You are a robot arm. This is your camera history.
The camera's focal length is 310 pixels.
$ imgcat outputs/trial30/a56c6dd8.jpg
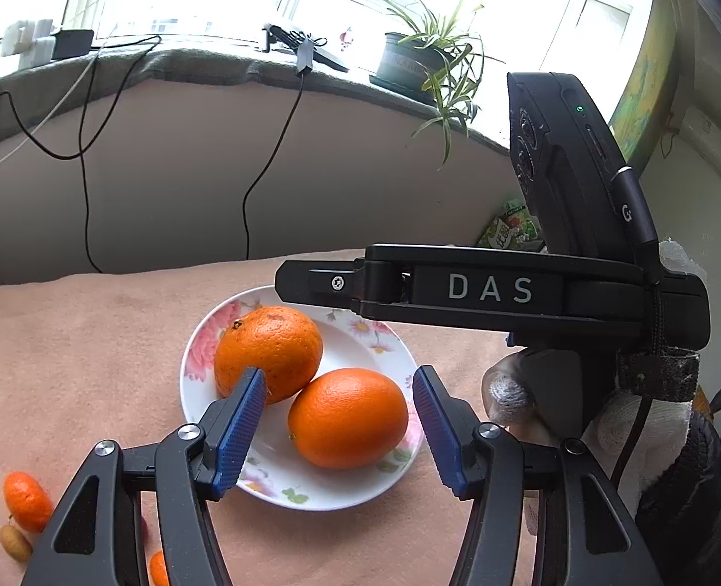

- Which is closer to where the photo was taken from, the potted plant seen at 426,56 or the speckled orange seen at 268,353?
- Between the speckled orange seen at 268,353 and the potted plant seen at 426,56, the nearer to the camera turns out to be the speckled orange.
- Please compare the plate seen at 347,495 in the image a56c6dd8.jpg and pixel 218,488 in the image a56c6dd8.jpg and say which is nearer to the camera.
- In the depth comparison of the plate seen at 347,495 in the image a56c6dd8.jpg and pixel 218,488 in the image a56c6dd8.jpg, the closer one is pixel 218,488 in the image a56c6dd8.jpg.
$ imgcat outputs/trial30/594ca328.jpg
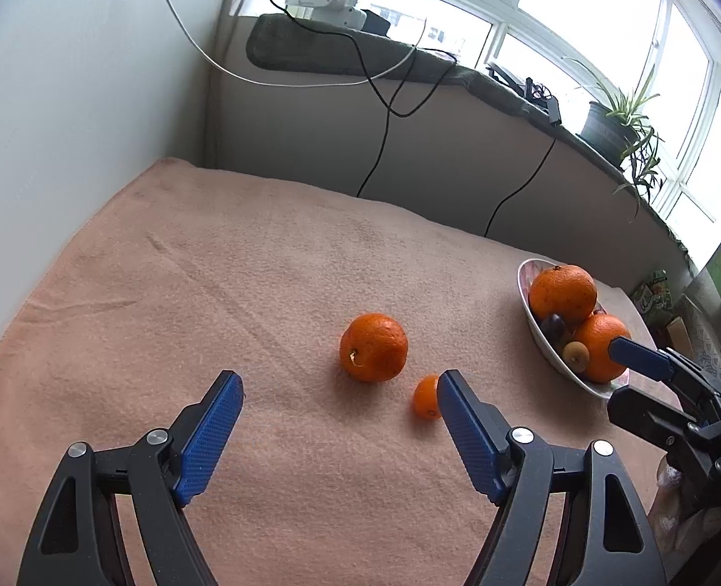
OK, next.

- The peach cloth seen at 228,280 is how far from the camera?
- The peach cloth seen at 228,280 lies at roughly 198 millimeters from the camera.
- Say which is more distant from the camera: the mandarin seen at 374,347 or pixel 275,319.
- Between pixel 275,319 and the mandarin seen at 374,347, the one that lies farther from the camera is pixel 275,319.
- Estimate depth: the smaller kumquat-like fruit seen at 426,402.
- The smaller kumquat-like fruit seen at 426,402 has a depth from the camera of 164 millimeters.
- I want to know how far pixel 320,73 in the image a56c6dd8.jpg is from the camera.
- The scene depth at pixel 320,73 in the image a56c6dd8.jpg is 318 millimeters.
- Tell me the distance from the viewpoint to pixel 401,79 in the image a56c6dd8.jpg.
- The camera is separated from pixel 401,79 in the image a56c6dd8.jpg by 441 millimeters.
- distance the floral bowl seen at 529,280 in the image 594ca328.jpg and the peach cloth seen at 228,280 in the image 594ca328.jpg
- As the crow flies, the floral bowl seen at 529,280 in the image 594ca328.jpg to the peach cloth seen at 228,280 in the image 594ca328.jpg is 282 millimeters.
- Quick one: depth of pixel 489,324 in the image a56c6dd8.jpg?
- Pixel 489,324 in the image a56c6dd8.jpg has a depth from the camera of 68 millimeters.
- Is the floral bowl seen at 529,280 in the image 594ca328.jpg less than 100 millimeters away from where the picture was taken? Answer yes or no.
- No
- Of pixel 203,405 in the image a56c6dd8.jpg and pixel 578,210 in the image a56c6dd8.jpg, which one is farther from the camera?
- Between pixel 578,210 in the image a56c6dd8.jpg and pixel 203,405 in the image a56c6dd8.jpg, the object deeper in the scene is pixel 203,405 in the image a56c6dd8.jpg.
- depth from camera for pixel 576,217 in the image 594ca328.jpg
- The distance between the lens and pixel 576,217 in the image 594ca328.jpg is 505 millimeters.
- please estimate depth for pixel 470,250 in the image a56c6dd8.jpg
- The scene depth at pixel 470,250 in the image a56c6dd8.jpg is 71 millimeters.
